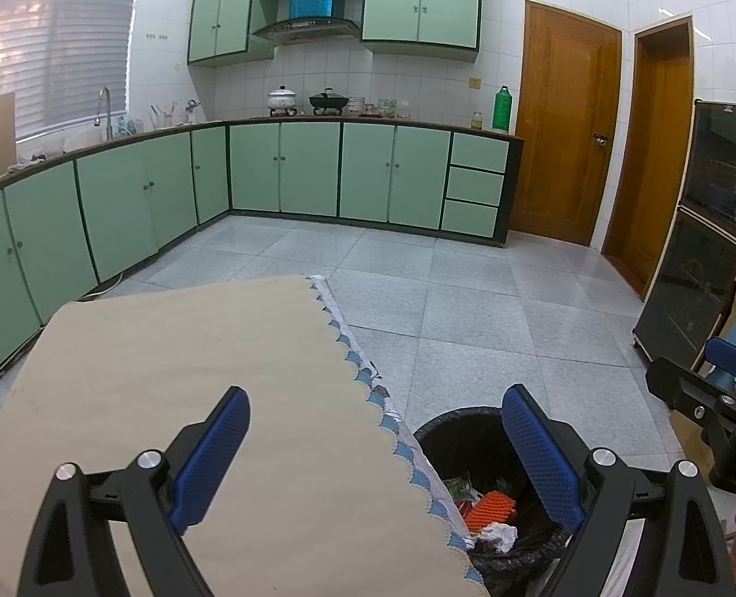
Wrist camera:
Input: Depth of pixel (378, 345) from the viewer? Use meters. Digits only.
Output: 1.245
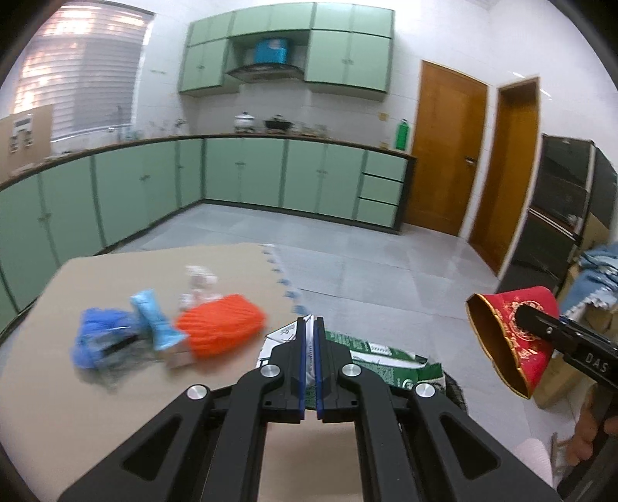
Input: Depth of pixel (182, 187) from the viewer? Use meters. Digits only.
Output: 1.973
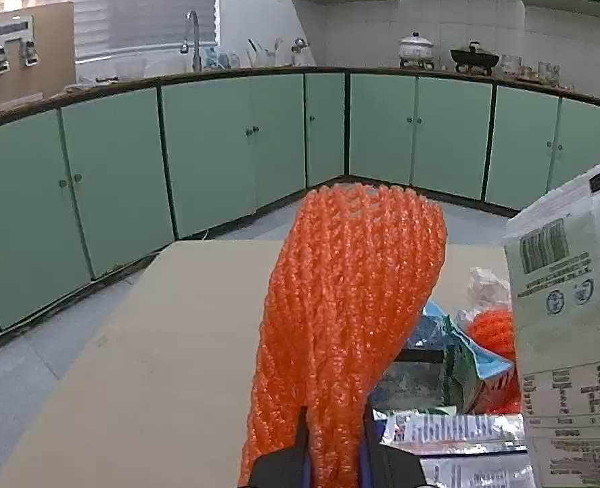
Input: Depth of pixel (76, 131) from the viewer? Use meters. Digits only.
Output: 1.305
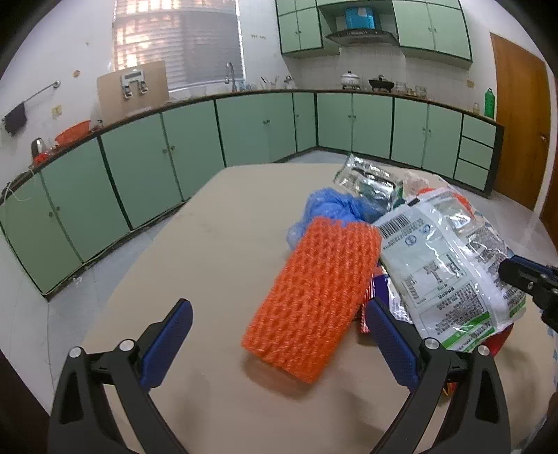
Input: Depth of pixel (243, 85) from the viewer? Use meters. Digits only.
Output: 1.887
